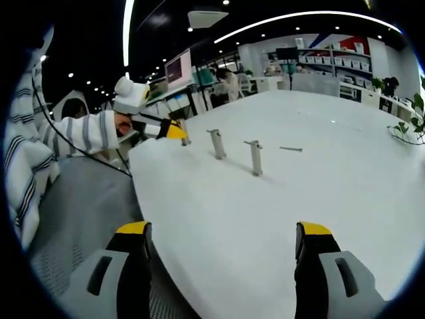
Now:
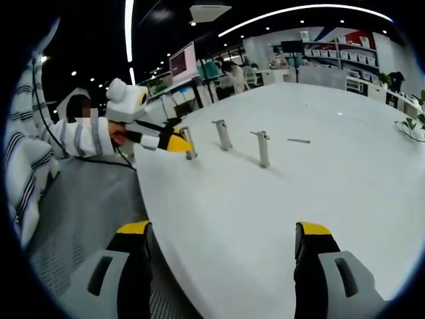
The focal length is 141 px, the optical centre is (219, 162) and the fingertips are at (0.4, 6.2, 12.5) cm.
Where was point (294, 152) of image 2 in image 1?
[287, 160]
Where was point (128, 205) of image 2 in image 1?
[123, 211]
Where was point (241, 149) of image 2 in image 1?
[234, 158]
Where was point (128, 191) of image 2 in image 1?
[124, 197]
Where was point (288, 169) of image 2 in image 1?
[280, 176]
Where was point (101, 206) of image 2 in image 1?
[98, 211]
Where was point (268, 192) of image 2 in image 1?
[261, 199]
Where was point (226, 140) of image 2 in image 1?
[220, 149]
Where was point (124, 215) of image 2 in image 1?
[120, 221]
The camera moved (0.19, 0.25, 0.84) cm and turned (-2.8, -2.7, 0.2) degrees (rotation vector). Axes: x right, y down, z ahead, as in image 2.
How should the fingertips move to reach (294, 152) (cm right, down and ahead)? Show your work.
Same point in image 1: (287, 160)
Lens distortion: small
Corrected for the turn = (287, 160) rotated by (2.8, 2.7, -0.2) degrees = (296, 153)
Shift in x = 296 - 294 = 2 px, too small to triangulate
Depth ≈ 23.8 cm
Right of the camera ≈ 14.2 cm
Down from the camera ≈ -1.8 cm
Offset = (right, down, depth) - fingertips = (14.2, -1.8, 23.8) - (0.4, 6.2, 12.5) = (13.8, -8.0, 11.3) cm
Is that point where the fingertips would close? no
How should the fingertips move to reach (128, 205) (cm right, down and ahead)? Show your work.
Same point in image 1: (123, 211)
Lens distortion: too large to triangulate
Depth ≈ 22.6 cm
Right of the camera ≈ -17.9 cm
Down from the camera ≈ 8.5 cm
Offset = (right, down, depth) - fingertips = (-17.9, 8.5, 22.6) - (0.4, 6.2, 12.5) = (-18.3, 2.3, 10.1) cm
Is that point where the fingertips would close? no
